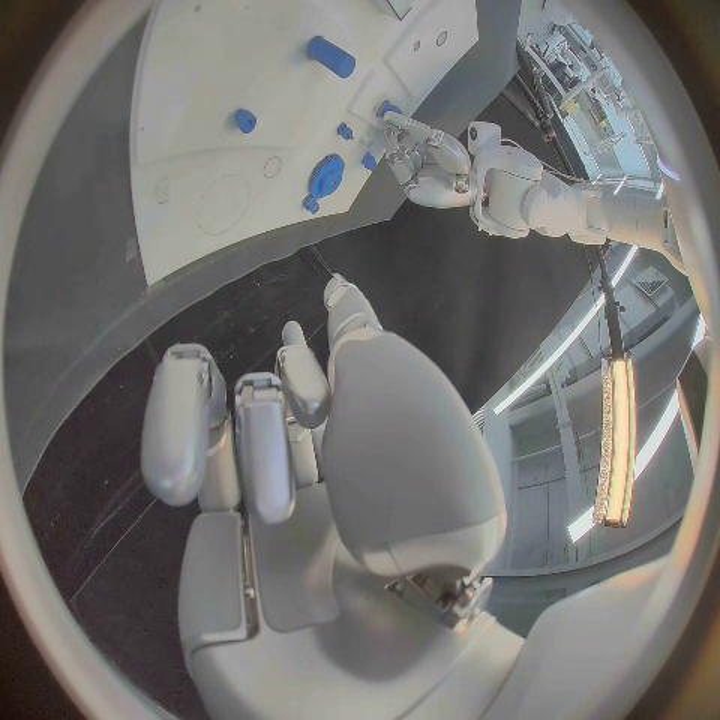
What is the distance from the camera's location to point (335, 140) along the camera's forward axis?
0.667 feet

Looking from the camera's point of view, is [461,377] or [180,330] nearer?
[180,330]

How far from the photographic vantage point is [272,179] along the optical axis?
0.607 ft

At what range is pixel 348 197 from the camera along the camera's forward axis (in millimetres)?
362

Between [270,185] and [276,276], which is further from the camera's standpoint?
[276,276]

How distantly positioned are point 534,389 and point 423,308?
7.667 feet

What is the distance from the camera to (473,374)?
3.385 feet

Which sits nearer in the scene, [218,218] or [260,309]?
[218,218]

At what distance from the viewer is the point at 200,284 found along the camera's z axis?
0.220 meters

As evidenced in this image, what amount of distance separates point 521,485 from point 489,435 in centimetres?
88.8

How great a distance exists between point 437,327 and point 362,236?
1.764 ft

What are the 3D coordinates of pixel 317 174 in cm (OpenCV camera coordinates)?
(-4.8, -19.8, 22.5)

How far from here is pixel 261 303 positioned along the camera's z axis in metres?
0.745

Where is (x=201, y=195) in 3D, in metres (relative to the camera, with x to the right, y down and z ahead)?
(-0.137, -0.119, 0.129)

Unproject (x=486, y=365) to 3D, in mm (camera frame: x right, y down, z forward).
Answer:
(752, 25, 996)

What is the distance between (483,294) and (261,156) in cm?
106.2

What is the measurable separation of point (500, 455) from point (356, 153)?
2.550 meters

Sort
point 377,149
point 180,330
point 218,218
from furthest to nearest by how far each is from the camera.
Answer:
1. point 180,330
2. point 377,149
3. point 218,218

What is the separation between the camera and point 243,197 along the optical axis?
0.173 m

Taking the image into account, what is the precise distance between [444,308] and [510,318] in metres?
0.387

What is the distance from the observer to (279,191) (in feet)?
0.693

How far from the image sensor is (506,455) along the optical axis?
1.914m

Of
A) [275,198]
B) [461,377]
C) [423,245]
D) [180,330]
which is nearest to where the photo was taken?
[275,198]
